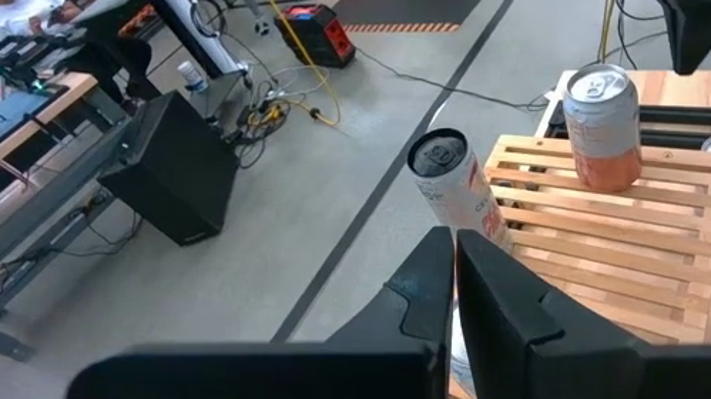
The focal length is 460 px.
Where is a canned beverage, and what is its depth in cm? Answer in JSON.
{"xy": [601, 93], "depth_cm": 40.9}
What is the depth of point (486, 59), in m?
2.55
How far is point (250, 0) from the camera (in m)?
4.14
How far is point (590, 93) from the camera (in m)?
0.41
